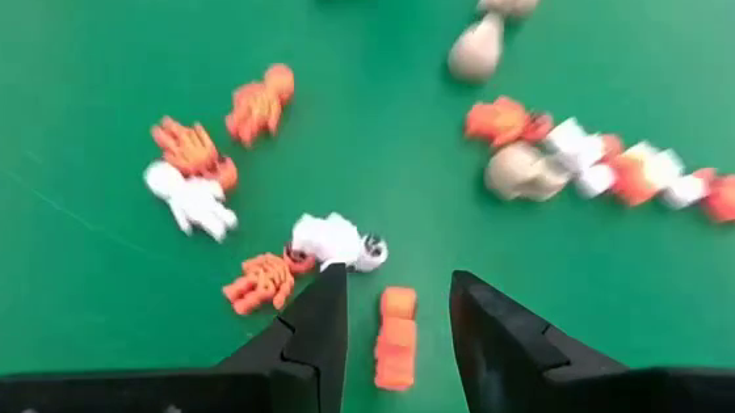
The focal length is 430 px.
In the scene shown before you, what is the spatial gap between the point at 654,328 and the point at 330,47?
7.18 inches

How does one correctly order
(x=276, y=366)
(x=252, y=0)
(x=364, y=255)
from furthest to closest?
(x=252, y=0) > (x=364, y=255) > (x=276, y=366)

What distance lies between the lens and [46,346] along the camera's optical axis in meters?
0.134

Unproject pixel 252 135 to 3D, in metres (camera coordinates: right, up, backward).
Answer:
(-0.047, 0.029, -0.173)

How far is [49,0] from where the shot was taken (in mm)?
186

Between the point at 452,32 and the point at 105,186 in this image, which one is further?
the point at 452,32

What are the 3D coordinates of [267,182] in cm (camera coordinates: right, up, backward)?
(-4.0, 0.9, -16.9)

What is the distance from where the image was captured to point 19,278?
0.464 ft

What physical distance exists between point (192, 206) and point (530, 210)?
136 mm

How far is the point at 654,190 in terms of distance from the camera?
179 mm

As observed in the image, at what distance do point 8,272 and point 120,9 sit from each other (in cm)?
12.2

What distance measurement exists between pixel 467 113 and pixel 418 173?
41 mm

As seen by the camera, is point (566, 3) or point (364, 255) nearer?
point (364, 255)

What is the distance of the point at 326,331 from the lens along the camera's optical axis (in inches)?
2.88

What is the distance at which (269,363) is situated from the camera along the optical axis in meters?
0.060

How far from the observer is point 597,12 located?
0.235 meters

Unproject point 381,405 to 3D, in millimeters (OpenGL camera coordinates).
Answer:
(5, -68, -144)

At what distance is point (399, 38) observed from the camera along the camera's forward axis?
0.208 meters

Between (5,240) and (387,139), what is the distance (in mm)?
147

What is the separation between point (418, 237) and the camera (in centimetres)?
17.0

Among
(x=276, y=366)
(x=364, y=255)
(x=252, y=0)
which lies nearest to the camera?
(x=276, y=366)

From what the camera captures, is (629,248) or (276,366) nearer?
(276,366)

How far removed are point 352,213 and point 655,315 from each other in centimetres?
12.9
